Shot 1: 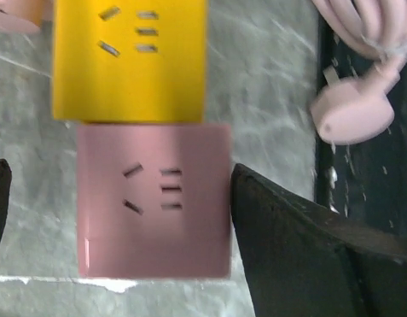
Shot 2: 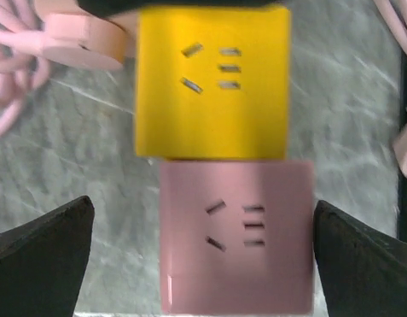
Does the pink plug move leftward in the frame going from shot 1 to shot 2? no
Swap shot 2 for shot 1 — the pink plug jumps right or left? left
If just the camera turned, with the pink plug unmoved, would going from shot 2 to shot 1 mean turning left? no
